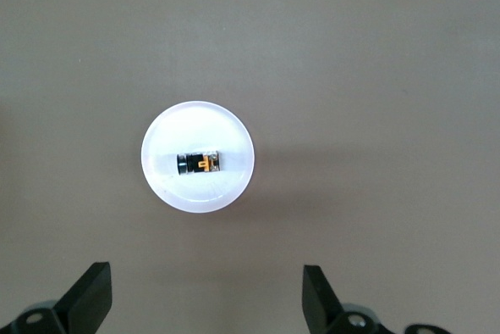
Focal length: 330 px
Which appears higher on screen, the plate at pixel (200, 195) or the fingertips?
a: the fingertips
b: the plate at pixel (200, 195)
b
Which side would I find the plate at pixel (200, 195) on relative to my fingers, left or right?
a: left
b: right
a
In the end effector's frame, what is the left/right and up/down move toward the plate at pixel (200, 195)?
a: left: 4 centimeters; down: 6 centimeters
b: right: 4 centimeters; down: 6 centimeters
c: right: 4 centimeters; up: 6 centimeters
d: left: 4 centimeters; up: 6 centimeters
a
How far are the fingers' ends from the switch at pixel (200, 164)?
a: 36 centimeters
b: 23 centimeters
a
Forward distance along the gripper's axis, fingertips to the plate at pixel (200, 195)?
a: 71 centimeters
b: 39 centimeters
b
